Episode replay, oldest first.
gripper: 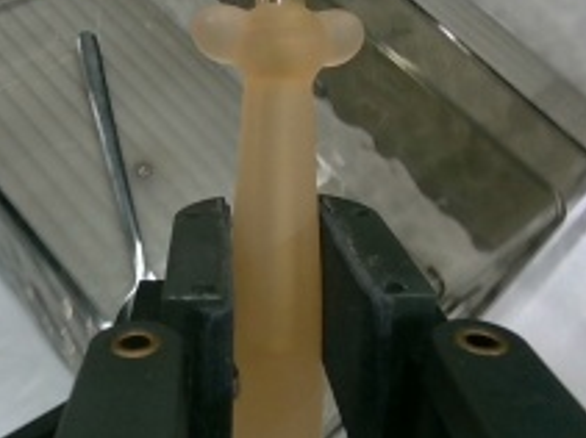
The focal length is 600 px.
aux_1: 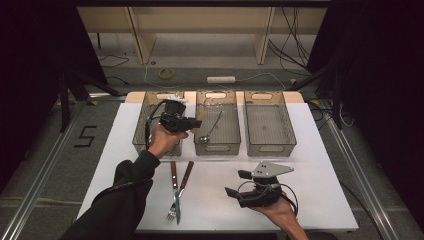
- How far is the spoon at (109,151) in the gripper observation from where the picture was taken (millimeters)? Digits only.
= 260
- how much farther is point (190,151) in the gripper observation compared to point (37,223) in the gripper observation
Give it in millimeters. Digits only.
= 40
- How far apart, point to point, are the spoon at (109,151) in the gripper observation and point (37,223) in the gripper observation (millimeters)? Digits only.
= 47
